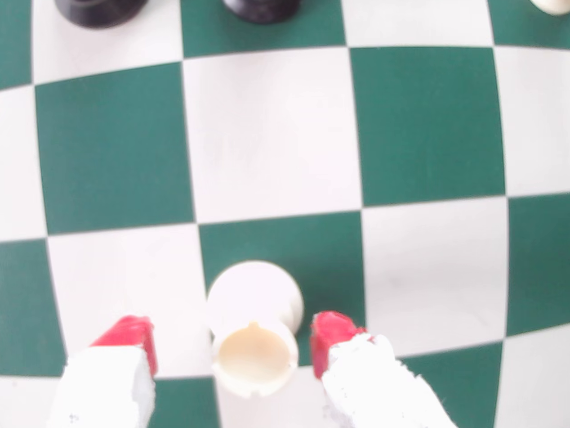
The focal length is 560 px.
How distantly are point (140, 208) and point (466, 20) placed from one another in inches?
3.54

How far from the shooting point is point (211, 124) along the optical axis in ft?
0.400

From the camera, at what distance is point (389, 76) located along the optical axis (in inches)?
4.80

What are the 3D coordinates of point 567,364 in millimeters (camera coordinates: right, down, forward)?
(82, 43, 134)

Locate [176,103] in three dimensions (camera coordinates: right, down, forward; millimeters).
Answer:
(-24, -25, 121)

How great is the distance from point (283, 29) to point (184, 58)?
0.023 meters

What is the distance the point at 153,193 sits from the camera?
123mm

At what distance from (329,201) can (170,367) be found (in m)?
0.055

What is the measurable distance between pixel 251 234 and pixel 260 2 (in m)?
0.052

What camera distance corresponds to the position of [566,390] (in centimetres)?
13.5

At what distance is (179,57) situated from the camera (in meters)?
0.119

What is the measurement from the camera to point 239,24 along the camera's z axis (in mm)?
119

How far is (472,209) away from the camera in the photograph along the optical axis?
0.127m

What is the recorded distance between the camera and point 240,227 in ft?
0.410

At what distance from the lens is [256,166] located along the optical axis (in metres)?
0.123

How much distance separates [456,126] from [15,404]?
0.136 metres

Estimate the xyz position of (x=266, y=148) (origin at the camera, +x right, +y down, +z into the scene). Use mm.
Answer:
(-4, -15, 123)
